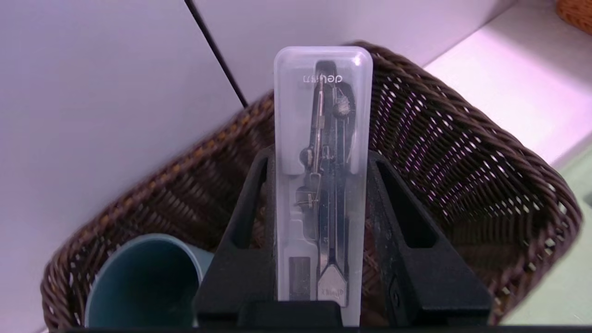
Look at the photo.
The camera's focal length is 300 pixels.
less depth (point (157, 240) vs point (110, 216)): point (157, 240)
measured depth of point (329, 243) (m): 0.154
estimated depth of point (61, 98) (m): 0.145
camera range to point (314, 101) (m): 0.140
estimated depth of point (459, 161) (m): 0.216
camera range to point (459, 76) (m): 0.333
